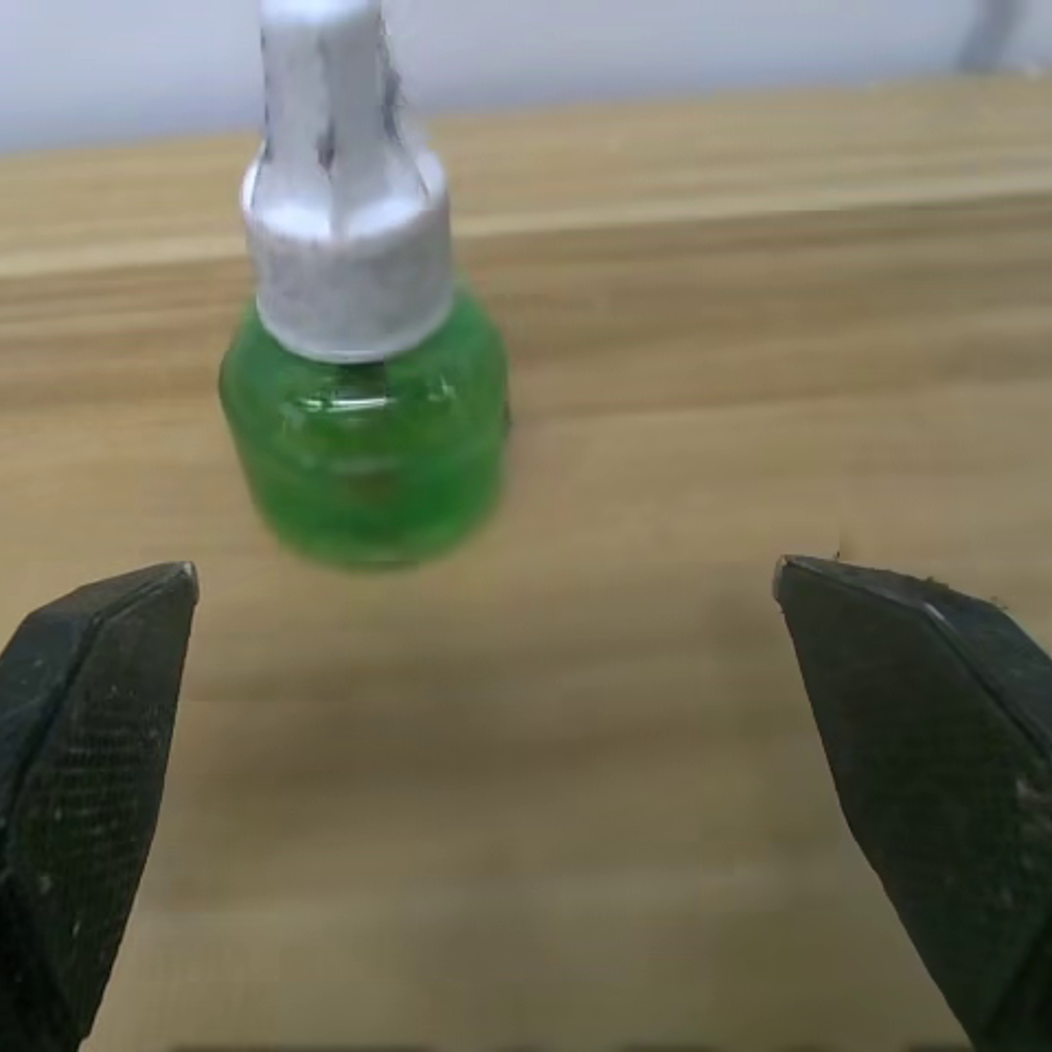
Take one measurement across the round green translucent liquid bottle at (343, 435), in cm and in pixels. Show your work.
True size ≈ 4.0 cm
Opposite edges: (238, 445), (506, 420)
Apparent size = √((506 − 238)² + (445 − 420)²) = 269 px
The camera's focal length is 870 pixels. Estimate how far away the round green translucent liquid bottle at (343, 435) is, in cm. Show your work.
Depth = focal length × true size ÷ apparent size = 870 × 4.0 ÷ 269 = 12.9 cm
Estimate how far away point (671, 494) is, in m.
0.141
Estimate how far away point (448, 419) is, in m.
0.118
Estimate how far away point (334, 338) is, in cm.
11.0
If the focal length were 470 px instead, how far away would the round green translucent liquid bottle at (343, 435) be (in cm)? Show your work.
Depth = focal length × true size ÷ apparent size = 470 × 4.0 ÷ 269 = 7.0 cm
